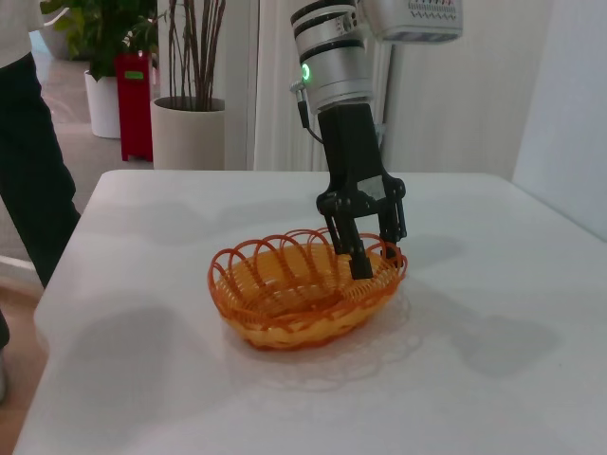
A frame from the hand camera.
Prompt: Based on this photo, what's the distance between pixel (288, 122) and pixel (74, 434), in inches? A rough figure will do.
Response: 54 in

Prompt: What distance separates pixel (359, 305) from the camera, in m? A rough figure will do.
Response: 0.43 m

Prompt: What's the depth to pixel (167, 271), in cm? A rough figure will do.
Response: 53 cm

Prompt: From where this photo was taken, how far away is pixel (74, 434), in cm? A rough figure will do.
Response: 34 cm

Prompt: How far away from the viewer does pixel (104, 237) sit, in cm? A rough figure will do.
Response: 60 cm

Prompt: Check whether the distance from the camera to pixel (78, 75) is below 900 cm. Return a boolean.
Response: true

